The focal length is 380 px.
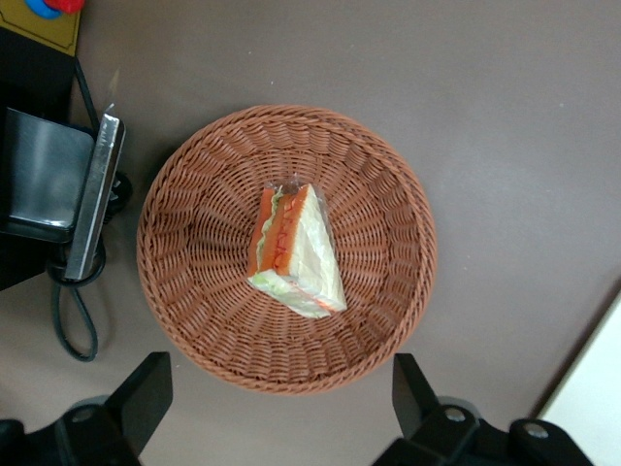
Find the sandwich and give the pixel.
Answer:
[290, 255]

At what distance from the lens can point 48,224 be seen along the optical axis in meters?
0.359

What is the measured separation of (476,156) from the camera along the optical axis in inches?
15.70

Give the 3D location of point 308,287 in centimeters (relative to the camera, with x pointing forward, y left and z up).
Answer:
(31.3, 0.4, -4.1)

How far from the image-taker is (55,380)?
0.457 meters

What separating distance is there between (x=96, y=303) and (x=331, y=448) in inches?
13.33

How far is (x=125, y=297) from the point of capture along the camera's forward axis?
1.419 feet

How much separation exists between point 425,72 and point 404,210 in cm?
14.4

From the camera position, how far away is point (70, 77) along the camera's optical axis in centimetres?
36.9

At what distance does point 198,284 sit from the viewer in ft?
1.364

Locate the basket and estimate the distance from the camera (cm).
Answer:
[388,193], 37.3 cm

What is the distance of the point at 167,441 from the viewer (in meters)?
0.477

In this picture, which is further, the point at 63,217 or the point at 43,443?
the point at 63,217

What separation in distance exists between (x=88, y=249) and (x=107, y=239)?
0.083m

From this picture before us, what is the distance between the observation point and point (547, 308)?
43.7 cm

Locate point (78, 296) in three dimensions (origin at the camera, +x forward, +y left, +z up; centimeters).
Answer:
(41.9, 26.3, -6.5)

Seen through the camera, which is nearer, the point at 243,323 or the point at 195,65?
the point at 195,65

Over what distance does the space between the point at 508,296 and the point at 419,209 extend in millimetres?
180

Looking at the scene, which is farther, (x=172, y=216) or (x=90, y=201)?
(x=172, y=216)
